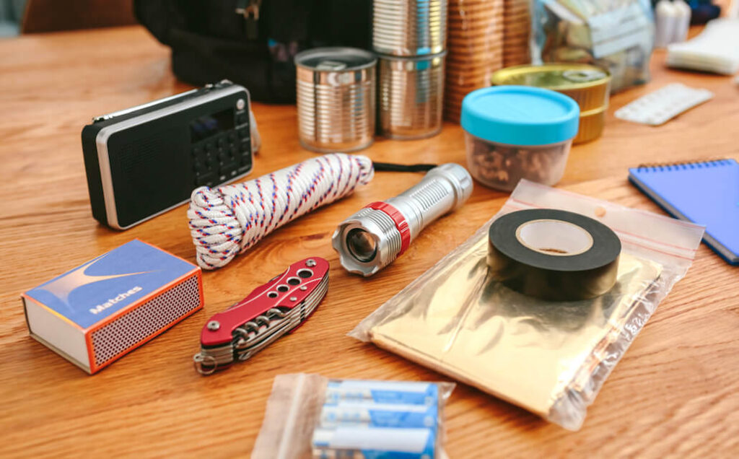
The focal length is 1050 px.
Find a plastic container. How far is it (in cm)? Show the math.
Pixel: (518, 134)
Endpoints: (465, 141), (577, 127)
Span in pixels = √((577 − 465)² + (141 − 127)²) = 113 px
Physical span ≈ 7.0 cm
Depth = focal length × physical span / span in pixels = 1050 × 7.0 / 113 = 65.0 cm
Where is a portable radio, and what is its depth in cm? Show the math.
Pixel: (166, 152)
Endpoints: (89, 189), (247, 112)
Span in pixels = √((247 − 89)² + (189 − 112)²) = 176 px
Physical span ≈ 10.2 cm
Depth = focal length × physical span / span in pixels = 1050 × 10.2 / 176 = 60.9 cm
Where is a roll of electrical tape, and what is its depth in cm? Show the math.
Pixel: (553, 253)
Endpoints: (489, 245), (618, 264)
Span in pixels = √((618 − 489)² + (264 − 245)²) = 130 px
Physical span ≈ 6.5 cm
Depth = focal length × physical span / span in pixels = 1050 × 6.5 / 130 = 52.5 cm
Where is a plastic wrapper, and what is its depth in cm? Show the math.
Pixel: (527, 325)
Endpoints: (356, 337), (689, 263)
Span in pixels = √((689 − 356)² + (337 − 263)²) = 341 px
Physical span ≈ 16.7 cm
Depth = focal length × physical span / span in pixels = 1050 × 16.7 / 341 = 51.4 cm
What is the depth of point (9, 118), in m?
0.764
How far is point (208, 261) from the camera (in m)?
0.562
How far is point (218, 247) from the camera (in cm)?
55.8
